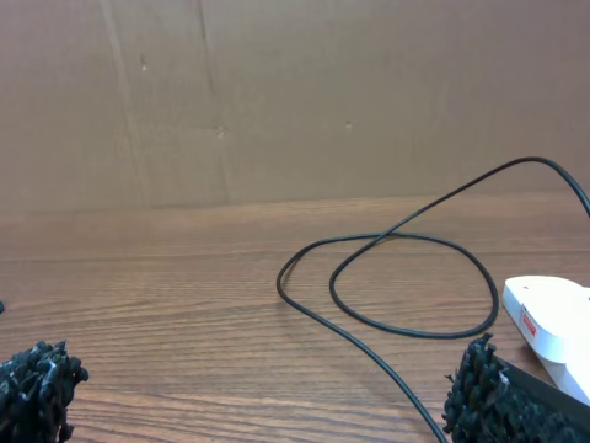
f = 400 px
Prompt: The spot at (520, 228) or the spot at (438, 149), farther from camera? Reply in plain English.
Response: It would be the spot at (438, 149).

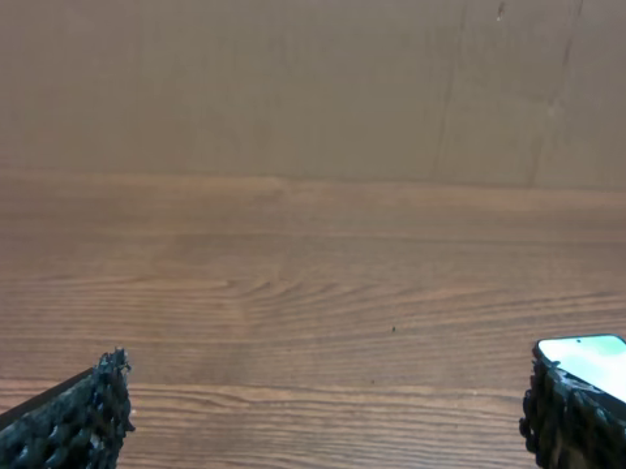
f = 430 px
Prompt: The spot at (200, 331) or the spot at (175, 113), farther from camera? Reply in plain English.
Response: It would be the spot at (175, 113).

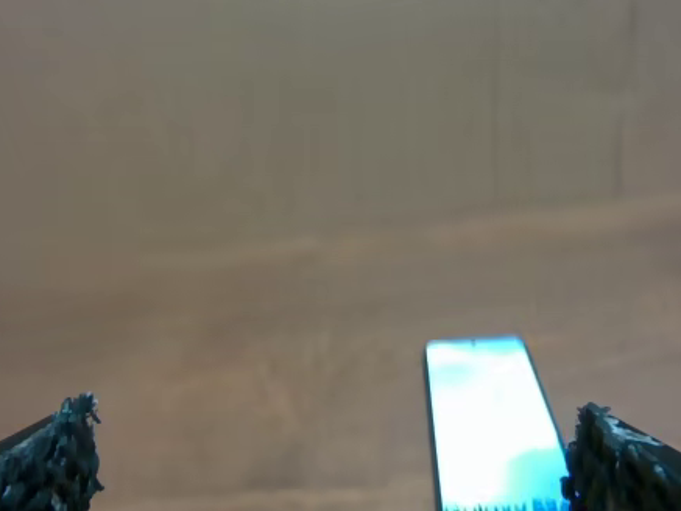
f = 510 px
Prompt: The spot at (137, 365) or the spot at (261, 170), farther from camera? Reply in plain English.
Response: It would be the spot at (261, 170).

